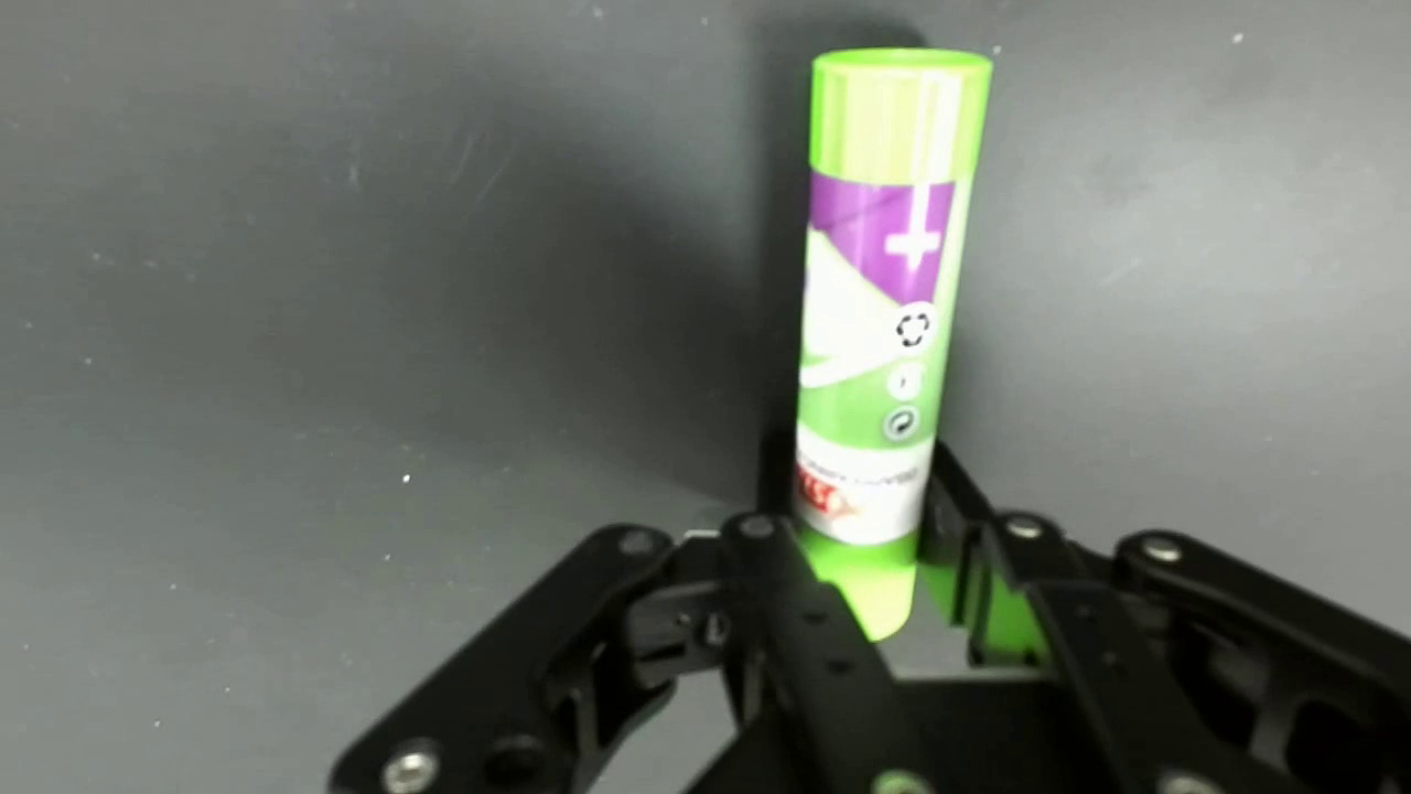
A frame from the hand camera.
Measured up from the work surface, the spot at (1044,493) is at 0 cm.
